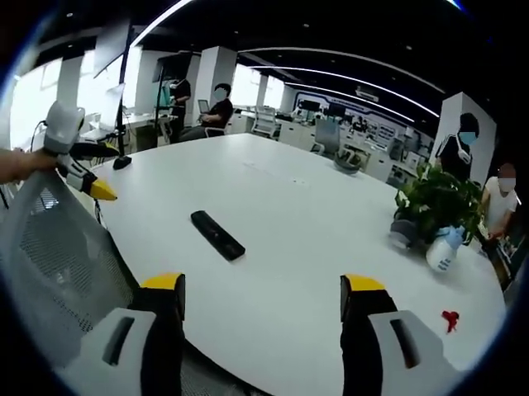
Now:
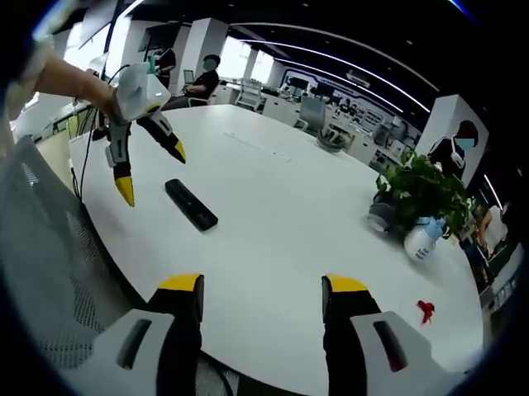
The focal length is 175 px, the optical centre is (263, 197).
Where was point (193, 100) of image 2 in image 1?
[210, 129]
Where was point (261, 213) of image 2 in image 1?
[286, 241]
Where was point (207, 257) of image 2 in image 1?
[235, 286]
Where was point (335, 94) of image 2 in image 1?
[346, 113]
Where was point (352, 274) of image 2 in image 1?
hidden
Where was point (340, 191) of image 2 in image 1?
[360, 213]
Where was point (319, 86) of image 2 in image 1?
[330, 106]
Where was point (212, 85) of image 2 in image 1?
[227, 114]
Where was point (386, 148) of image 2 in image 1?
[402, 162]
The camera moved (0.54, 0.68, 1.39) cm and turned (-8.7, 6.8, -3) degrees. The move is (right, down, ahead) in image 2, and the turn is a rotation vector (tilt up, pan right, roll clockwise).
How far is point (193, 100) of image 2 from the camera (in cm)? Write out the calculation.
Same point in image 1: (210, 129)
Lens distortion: too large to triangulate
Estimated depth: about 196.0 cm
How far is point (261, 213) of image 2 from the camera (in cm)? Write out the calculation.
Same point in image 1: (286, 241)
Lens distortion: small
Corrected for the turn = (286, 241) rotated by (8.7, -6.8, 3) degrees = (263, 214)
Disparity in x = 263 - 261 = 2 px, too small to triangulate
Estimated depth: about 36.4 cm
